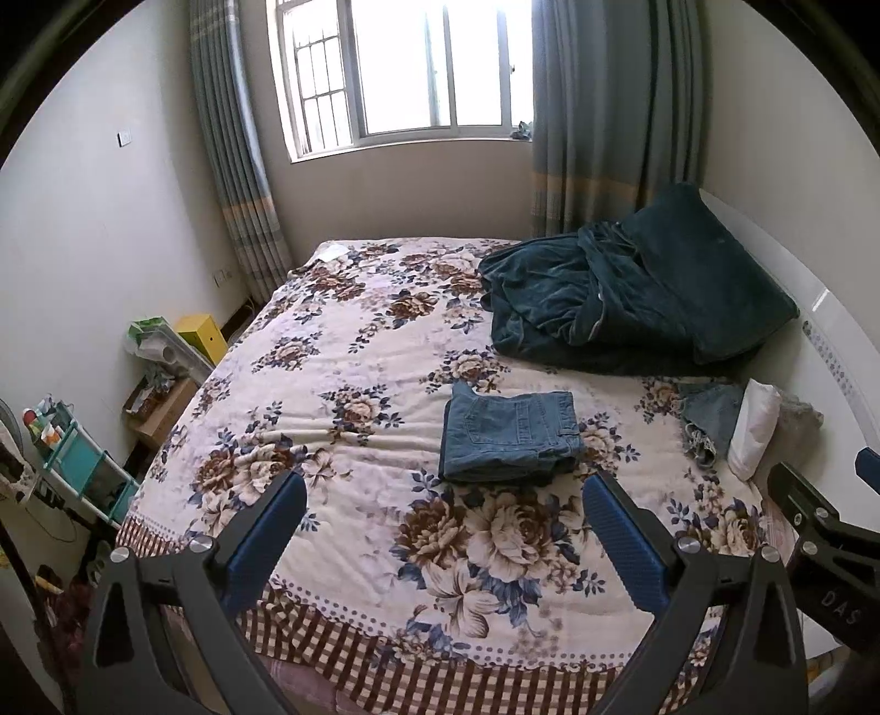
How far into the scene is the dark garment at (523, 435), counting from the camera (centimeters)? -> The camera is 66.8 centimeters from the dark garment at (523, 435).
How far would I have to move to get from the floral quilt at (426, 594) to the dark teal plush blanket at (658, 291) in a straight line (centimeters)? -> Straight line: 101.9 centimeters.
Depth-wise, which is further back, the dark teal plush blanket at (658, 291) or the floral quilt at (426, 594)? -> The dark teal plush blanket is deeper.
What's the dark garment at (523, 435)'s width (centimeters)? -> Close to 28.4 centimeters.
